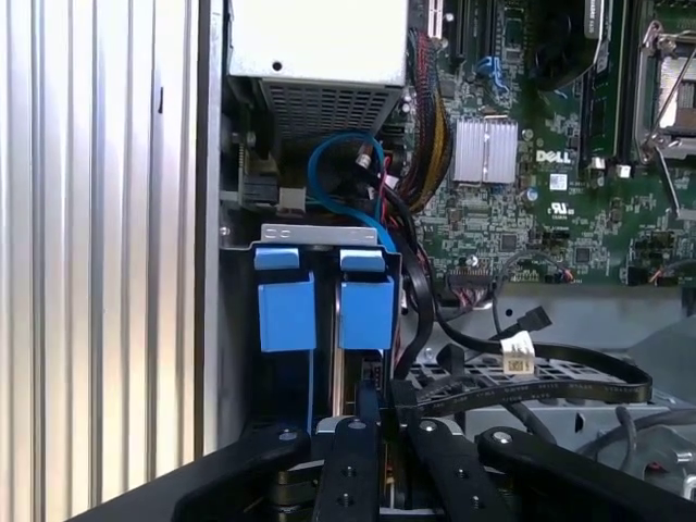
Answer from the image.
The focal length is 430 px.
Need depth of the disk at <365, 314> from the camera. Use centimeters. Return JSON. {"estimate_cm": 16.5}
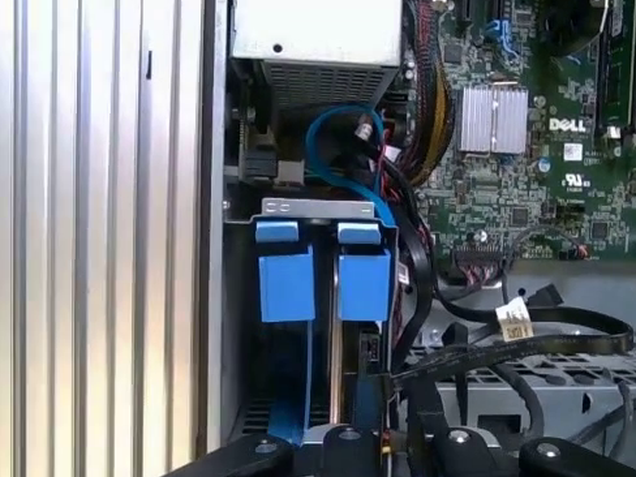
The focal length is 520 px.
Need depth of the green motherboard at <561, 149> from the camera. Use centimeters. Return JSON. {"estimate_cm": 33.6}
